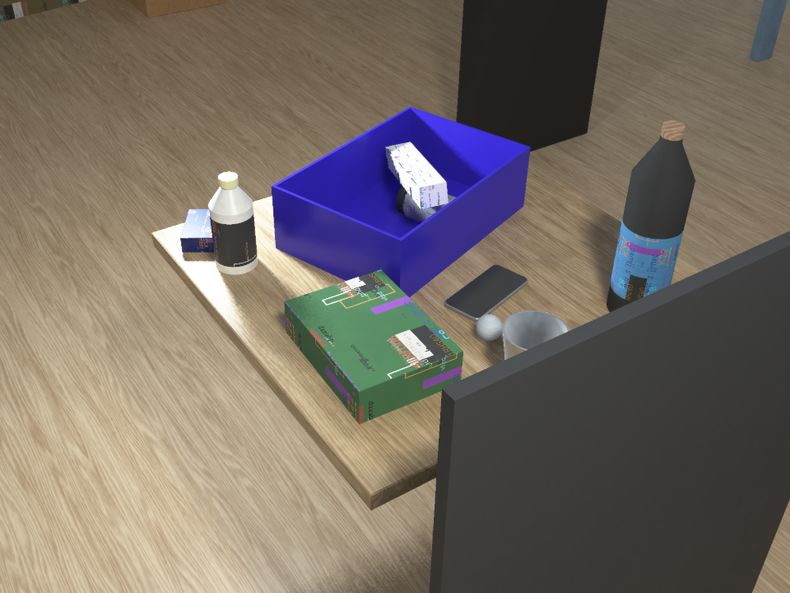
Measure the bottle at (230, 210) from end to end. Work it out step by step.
True size ~ 16.8 cm
Opposite edges: (226, 172), (238, 273)
Size in pixels = sqrt((238 - 226)**2 + (273 - 172)**2) = 102 px
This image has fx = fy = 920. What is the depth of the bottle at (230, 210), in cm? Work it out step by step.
Depth = focal length * true size / size in pixels = 920 * 16.8 / 102 = 151.5 cm
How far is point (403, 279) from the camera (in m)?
1.41
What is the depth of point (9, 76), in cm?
384.7
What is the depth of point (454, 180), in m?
1.75
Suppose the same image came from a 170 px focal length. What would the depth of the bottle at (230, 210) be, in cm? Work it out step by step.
Depth = focal length * true size / size in pixels = 170 * 16.8 / 102 = 28.0 cm
